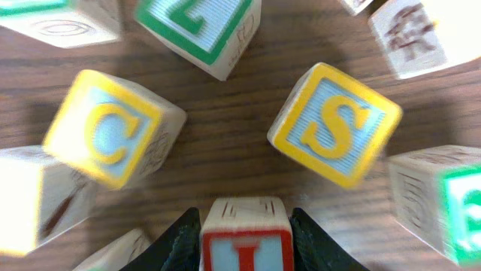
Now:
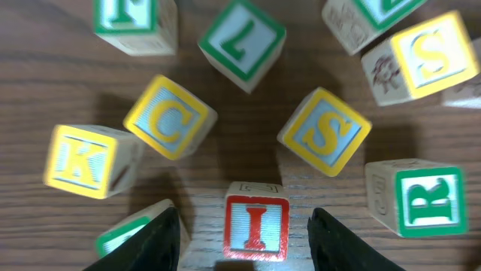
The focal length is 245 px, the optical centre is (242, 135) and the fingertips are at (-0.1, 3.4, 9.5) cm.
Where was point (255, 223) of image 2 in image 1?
[246, 267]
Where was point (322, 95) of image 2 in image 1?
[324, 73]
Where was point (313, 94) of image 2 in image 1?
[310, 73]
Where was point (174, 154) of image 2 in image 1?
[122, 178]
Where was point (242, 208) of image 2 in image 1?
[227, 247]
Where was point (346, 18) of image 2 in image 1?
out of view
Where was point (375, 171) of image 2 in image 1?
[403, 168]
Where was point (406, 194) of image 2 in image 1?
[458, 204]
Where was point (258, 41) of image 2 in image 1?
[221, 3]
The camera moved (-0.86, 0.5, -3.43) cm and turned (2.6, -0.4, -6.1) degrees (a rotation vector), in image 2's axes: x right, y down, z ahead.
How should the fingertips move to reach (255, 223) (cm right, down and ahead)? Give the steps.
Match in image 1: (246, 267)
Lens distortion: small
Without the rotation = (246, 267) rotated by (-2.6, 0.4, 6.1) degrees = (233, 281)
Shift in y = 281 - 223 = 58 px
Pixels from centre = 281 - 135 = 146 px
Depth = (focal length * move down - pixels from centre * move ahead) / shift = (245 * 0.5 - 146 * (-3.43)) / 58 = (122.5 - (-500.78)) / 58 = 623.28 / 58 = 10.7 cm
Right of the camera = (x - centre x) * depth / focal length = (255 - 242) * 10.7 / 245 = 0.6 cm
Down from the camera = (y - centre y) * depth / focal length = (223 - 135) * 10.7 / 245 = 3.8 cm
From the fingertips = (right, down, depth) - fingertips = (0.6, 3.8, 10.7) - (-0.1, 3.4, 9.5) = (0.7, 0.4, 1.2) cm
Would closing now pinch that exact spot? maybe
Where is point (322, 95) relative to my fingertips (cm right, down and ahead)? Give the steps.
Match in image 1: (324, 73)
Lens distortion: small
Without the rotation = (324, 73) rotated by (-2.6, 0.4, 6.1) degrees = (331, 94)
Shift in x = 331 - 322 = 9 px, too small to triangulate
Depth by eye ≈ 11.0 cm
Right of the camera = (x - centre x) * depth / focal length = (322 - 242) * 11.0 / 245 = 3.6 cm
Down from the camera = (y - centre y) * depth / focal length = (95 - 135) * 11.0 / 245 = -1.8 cm
From the fingertips = (right, down, depth) - fingertips = (3.6, -1.8, 11.0) - (-0.1, 3.4, 9.5) = (3.7, -5.2, 1.5) cm
Would closing now pinch that exact spot? no
